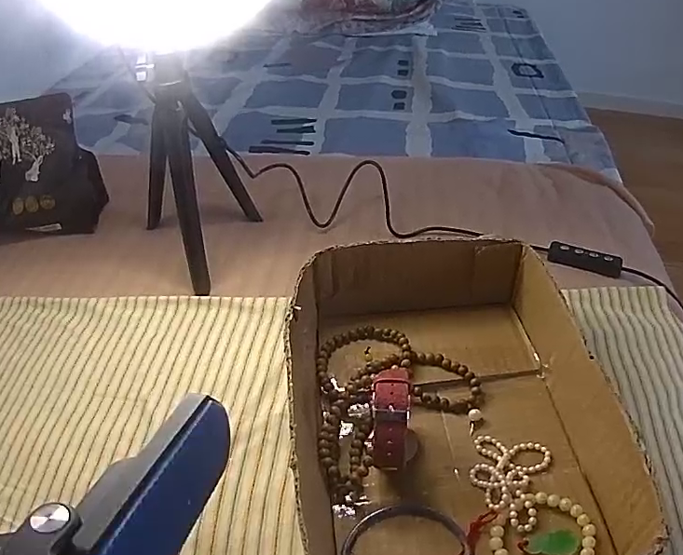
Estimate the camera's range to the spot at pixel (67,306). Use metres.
about 0.464 metres

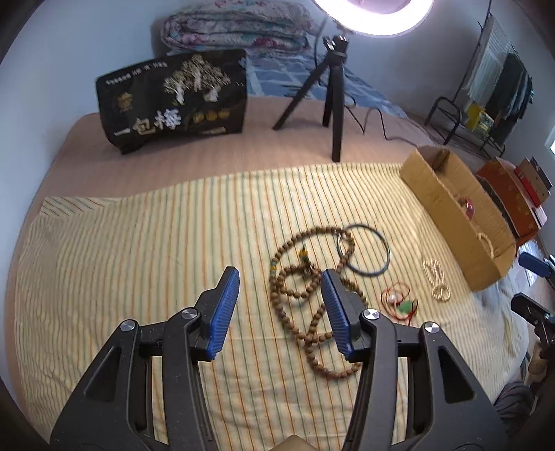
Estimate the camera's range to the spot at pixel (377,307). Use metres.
about 0.192 metres

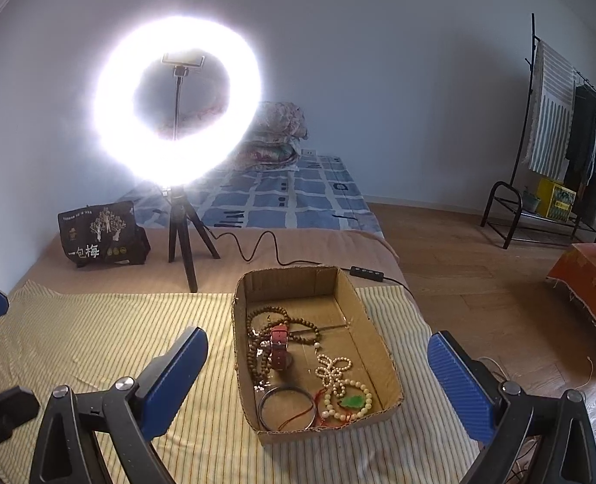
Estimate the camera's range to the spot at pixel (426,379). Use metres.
about 0.314 metres

